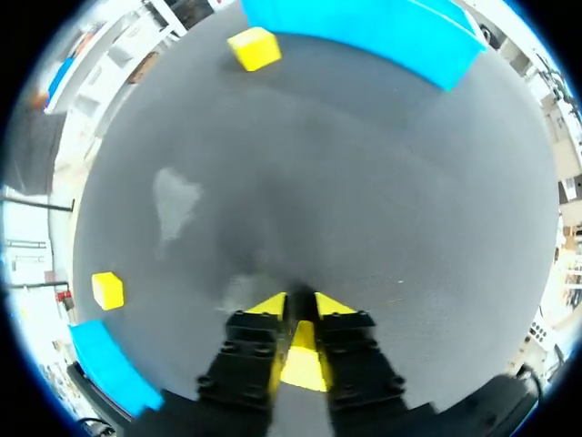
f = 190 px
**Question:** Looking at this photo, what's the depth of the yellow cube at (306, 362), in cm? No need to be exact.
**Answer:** 9 centimetres.

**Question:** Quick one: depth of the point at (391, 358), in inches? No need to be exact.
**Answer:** 4 inches.

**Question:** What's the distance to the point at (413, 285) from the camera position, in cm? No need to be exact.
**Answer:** 10 centimetres.

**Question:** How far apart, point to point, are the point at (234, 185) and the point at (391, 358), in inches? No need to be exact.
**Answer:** 6 inches.

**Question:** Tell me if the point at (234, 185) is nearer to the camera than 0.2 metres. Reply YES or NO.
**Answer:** YES.

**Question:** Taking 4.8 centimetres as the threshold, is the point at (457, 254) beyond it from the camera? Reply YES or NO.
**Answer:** YES.

